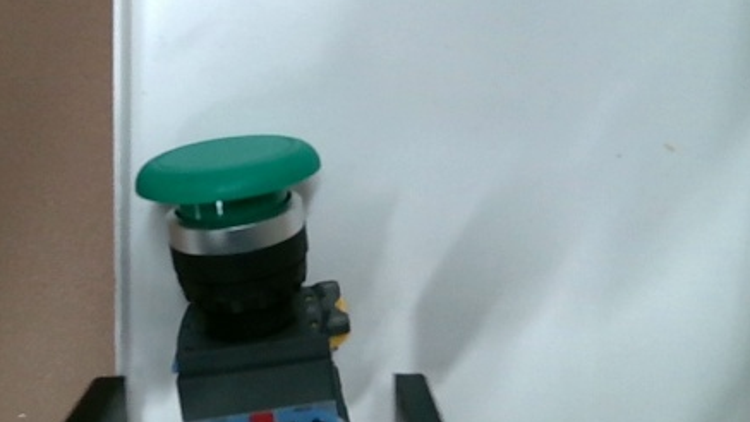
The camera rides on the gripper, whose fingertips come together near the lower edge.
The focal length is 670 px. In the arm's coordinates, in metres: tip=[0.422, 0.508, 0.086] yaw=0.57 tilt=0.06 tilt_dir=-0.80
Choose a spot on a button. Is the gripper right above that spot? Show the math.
Button: at (249, 314)
Going straight down, the gripper lands at: (259, 402)
Error right in the image ≈ -0.002 m
Error up in the image ≈ 0.024 m
Image right, in the arm's axes = (cos(yaw), sin(yaw)) = (cos(0.57), sin(0.57)) = (0.842, 0.540)
Image up, in the arm's axes = (-sin(yaw), cos(yaw)) = (-0.540, 0.842)
Move = error right × image right + error up × image up = -0.002 × (0.842, 0.540) + 0.024 × (-0.540, 0.842) = (-0.015, 0.019) m
New position = tip + move = (0.422, 0.508) + (-0.015, 0.019) = (0.407, 0.527) m
Distance to move = √((-0.015)² + 0.019²) = 0.024 m
Lined up (within 0.02 m)? 0.024 ≥ 0.02, so no
